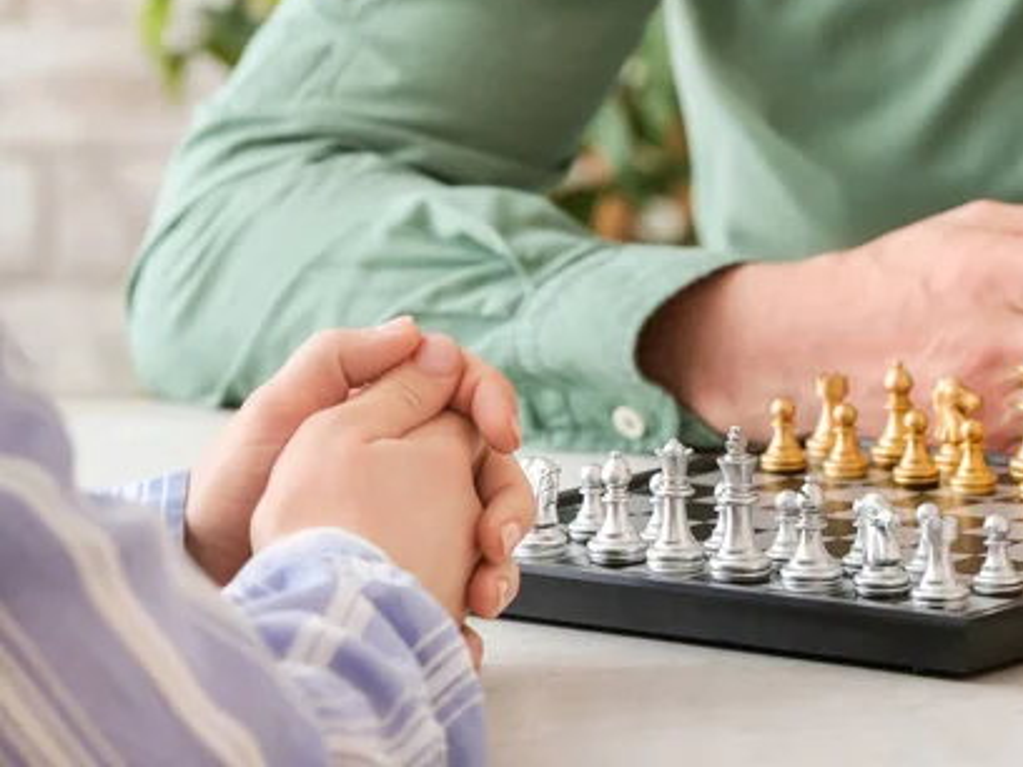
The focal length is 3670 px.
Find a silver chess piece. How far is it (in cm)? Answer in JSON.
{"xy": [738, 520], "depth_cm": 104.6}
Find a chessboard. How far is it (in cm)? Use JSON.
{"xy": [971, 535], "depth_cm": 110.5}
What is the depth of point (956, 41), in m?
1.619
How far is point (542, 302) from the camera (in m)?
1.438
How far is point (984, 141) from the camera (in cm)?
162.6
